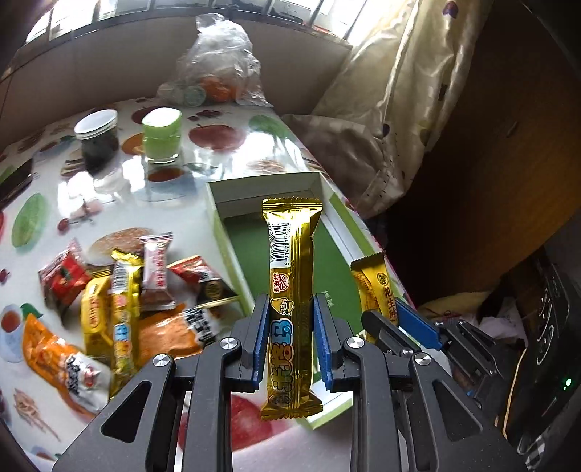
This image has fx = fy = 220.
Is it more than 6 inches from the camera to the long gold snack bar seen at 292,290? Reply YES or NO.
NO.

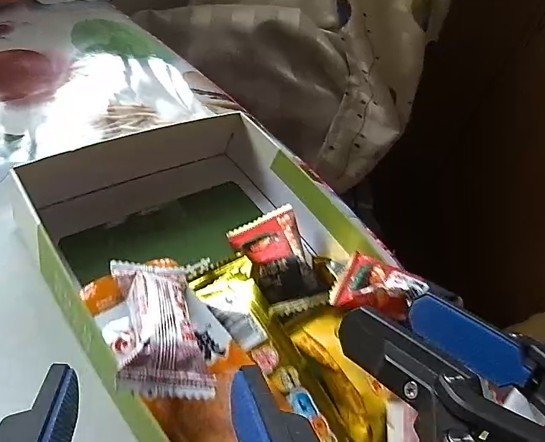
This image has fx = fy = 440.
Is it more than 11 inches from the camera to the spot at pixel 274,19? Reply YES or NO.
YES.

